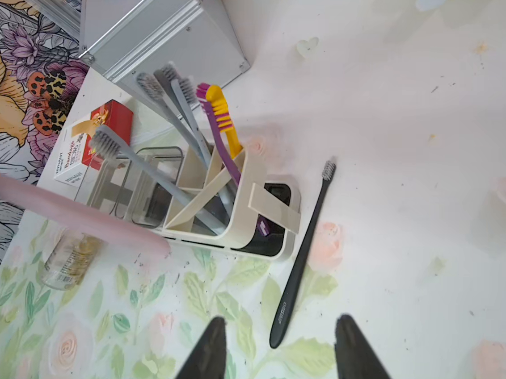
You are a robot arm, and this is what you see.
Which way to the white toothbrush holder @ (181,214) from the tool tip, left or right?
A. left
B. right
A

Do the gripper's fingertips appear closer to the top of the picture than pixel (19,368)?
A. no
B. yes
B

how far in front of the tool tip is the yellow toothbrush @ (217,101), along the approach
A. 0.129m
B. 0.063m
A

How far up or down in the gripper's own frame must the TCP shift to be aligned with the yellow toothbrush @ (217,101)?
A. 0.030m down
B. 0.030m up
B

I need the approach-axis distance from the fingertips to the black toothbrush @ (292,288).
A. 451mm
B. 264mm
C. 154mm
C

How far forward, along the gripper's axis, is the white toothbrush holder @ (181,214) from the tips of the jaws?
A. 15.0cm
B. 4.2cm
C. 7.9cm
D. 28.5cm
A

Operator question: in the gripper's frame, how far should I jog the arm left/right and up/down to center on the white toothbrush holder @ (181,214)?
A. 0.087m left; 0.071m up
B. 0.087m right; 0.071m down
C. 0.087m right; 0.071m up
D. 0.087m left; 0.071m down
D

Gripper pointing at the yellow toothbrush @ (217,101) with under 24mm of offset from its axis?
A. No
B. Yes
A

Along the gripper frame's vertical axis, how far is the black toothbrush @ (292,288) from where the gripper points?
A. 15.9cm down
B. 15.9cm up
A

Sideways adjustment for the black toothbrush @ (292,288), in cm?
1.1cm right

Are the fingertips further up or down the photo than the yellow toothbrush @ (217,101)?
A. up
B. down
B

